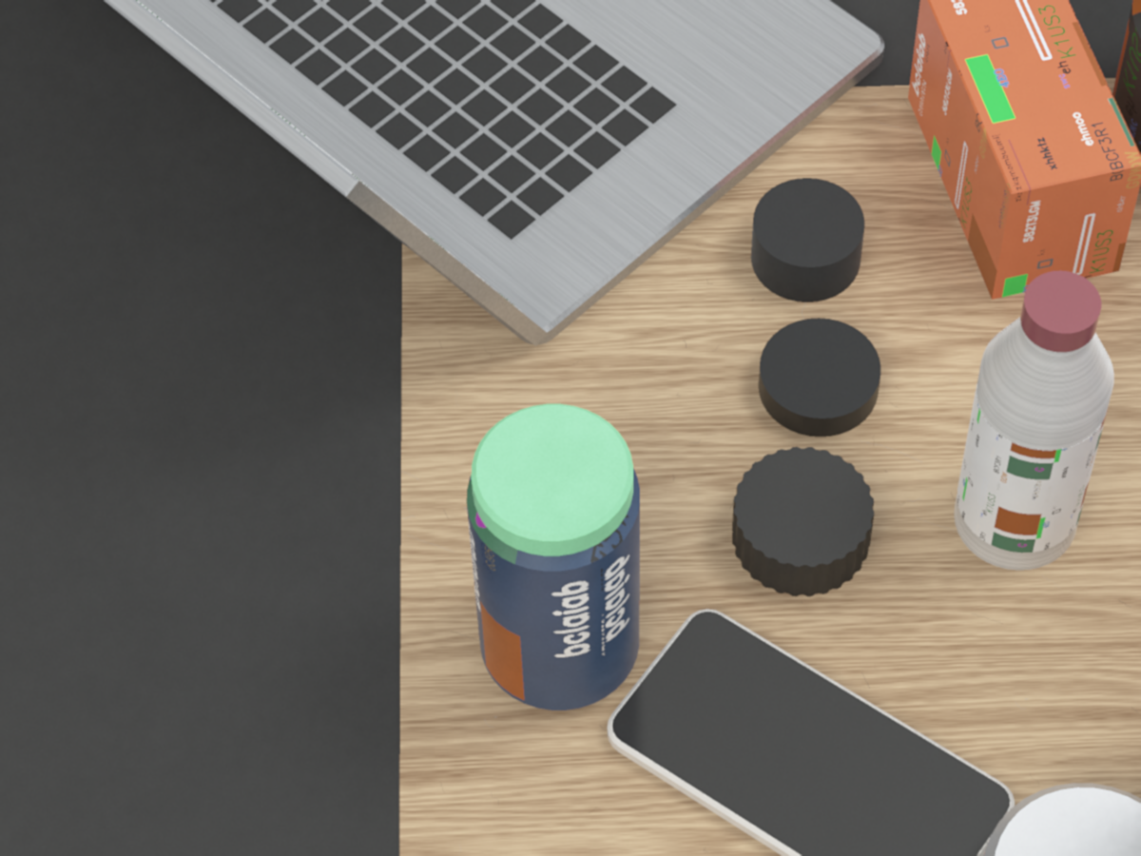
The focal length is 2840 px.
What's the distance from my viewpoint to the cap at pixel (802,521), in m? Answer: Approximately 1.21 metres.
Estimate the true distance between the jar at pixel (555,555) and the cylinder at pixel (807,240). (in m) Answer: I'd say 0.27 metres.
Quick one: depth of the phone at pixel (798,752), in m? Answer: 1.17 metres from the camera.
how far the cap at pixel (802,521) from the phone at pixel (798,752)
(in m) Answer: Estimated: 0.10 metres.
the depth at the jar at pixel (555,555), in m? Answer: 1.09 metres or so.
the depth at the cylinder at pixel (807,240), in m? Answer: It's about 1.29 metres away.
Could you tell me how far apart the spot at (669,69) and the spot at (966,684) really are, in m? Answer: Estimated: 0.35 metres.
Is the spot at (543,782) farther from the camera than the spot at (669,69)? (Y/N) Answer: N
